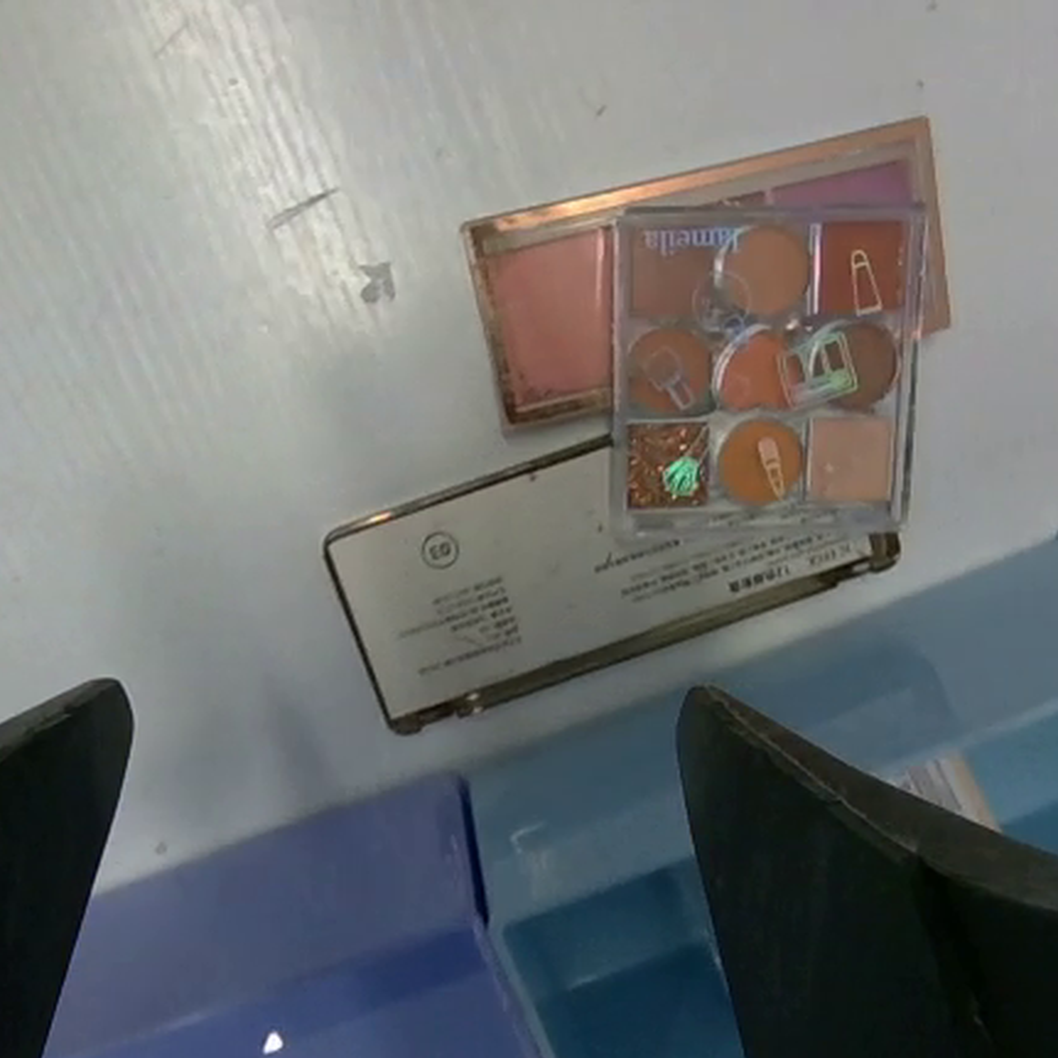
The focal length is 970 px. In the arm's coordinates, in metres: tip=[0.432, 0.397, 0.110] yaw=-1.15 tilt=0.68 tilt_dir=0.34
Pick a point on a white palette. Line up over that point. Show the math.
White palette: pixel (514, 600)
Where the gripper would land: (392, 602)
Gap right in the image ~ 0.027 m
Gap up in the image ~ 0.000 m
Image right, in the arm's axes = (cos(yaw), sin(yaw)) = (cos(-1.15), sin(-1.15)) = (0.408, -0.913)
Image up, in the arm's axes = (-sin(yaw), cos(yaw)) = (0.913, 0.408)
Move = gap right * image right + gap up * image up = 0.027 * (0.408, -0.913) + 0.000 * (0.913, 0.408) = (0.011, -0.025) m
Goal = tip + move = (0.432, 0.397) + (0.011, -0.025) = (0.443, 0.372) m
Length of the move = sqrt(0.011**2 + (-0.025)**2) = 0.027 m
Lined up before the move (within 0.02 m)? 0.027 >= 0.02, so no
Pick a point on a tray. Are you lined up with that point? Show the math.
Tray: pixel (320, 1032)
Where the gripper would land: (392, 602)
Gap right in the image ~ -0.017 m
Gap up in the image ~ -0.085 m
Image right, in the arm's axes = (cos(yaw), sin(yaw)) = (cos(-1.15), sin(-1.15)) = (0.408, -0.913)
Image up, in the arm's axes = (-sin(yaw), cos(yaw)) = (0.913, 0.408)
Move = gap right * image right + gap up * image up = -0.017 * (0.408, -0.913) + (-0.085) * (0.913, 0.408) = (-0.085, -0.019) m
Goal = tip + move = (0.432, 0.397) + (-0.085, -0.019) = (0.347, 0.378) m
Length of the move = sqrt((-0.085)**2 + (-0.019)**2) = 0.087 m
Lined up (within 0.02 m)? 0.087 >= 0.02, so no
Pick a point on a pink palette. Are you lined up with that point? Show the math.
Pink palette: pixel (553, 320)
Where the gripper would land: (392, 602)
Gap right in the image ~ 0.036 m
Gap up in the image ~ 0.063 m
Image right, in the arm's axes = (cos(yaw), sin(yaw)) = (cos(-1.15), sin(-1.15)) = (0.408, -0.913)
Image up, in the arm's axes = (-sin(yaw), cos(yaw)) = (0.913, 0.408)
Move = gap right * image right + gap up * image up = 0.036 * (0.408, -0.913) + 0.063 * (0.913, 0.408) = (0.072, -0.007) m
Goal = tip + move = (0.432, 0.397) + (0.072, -0.007) = (0.504, 0.390) m
Length of the move = sqrt(0.072**2 + (-0.007)**2) = 0.072 m
Lined up (within 0.02 m)? 0.072 >= 0.02, so no
